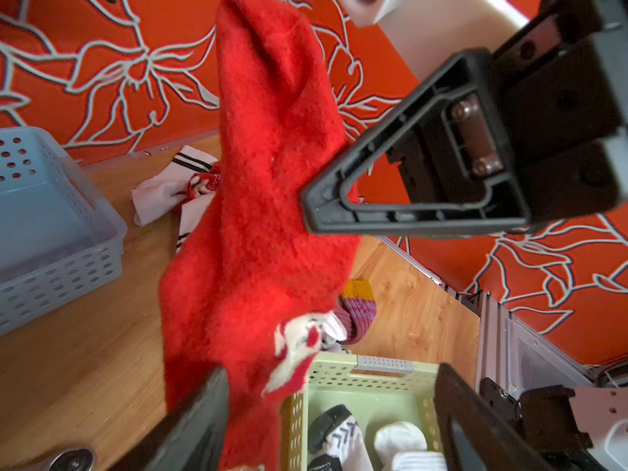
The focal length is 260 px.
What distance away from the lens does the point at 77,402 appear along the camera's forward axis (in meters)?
0.28

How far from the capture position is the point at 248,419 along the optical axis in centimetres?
10.4

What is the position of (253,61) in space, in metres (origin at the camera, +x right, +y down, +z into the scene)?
(-0.021, -0.059, 0.095)

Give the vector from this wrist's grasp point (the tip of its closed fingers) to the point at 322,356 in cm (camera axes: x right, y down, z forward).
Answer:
(0.5, 7.9, 20.2)

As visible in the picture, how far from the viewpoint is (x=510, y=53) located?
97 mm

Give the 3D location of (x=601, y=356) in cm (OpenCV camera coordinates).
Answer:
(61.7, 24.4, 53.5)

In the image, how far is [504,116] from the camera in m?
0.10

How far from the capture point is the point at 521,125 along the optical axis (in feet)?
0.32

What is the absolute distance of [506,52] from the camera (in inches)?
3.88

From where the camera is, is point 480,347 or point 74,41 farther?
point 480,347

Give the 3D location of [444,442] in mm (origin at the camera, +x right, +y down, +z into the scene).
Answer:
(43, 63, 86)

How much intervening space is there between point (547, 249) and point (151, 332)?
0.69 meters

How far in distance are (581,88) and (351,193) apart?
0.08 m

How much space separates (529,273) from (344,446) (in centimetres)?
51.8

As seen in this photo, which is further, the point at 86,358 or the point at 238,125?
the point at 86,358

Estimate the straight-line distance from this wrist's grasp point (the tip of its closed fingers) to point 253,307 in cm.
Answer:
3.6

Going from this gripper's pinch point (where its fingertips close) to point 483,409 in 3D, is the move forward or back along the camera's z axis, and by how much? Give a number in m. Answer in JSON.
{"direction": "back", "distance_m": 0.027}

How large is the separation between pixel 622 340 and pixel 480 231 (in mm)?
713

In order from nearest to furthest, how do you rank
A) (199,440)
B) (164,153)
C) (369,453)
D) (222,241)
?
(199,440), (222,241), (369,453), (164,153)

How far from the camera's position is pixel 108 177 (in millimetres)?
457

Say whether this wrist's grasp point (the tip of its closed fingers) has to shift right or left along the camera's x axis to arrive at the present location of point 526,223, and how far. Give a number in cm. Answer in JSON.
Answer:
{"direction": "right", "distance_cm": 8.1}

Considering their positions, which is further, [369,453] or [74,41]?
[74,41]

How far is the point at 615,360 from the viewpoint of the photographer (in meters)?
0.53

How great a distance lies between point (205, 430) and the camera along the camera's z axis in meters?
0.08

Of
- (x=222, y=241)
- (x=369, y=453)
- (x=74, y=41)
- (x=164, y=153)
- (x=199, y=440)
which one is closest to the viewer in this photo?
(x=199, y=440)

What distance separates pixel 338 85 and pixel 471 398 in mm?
619

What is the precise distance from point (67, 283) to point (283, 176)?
335mm
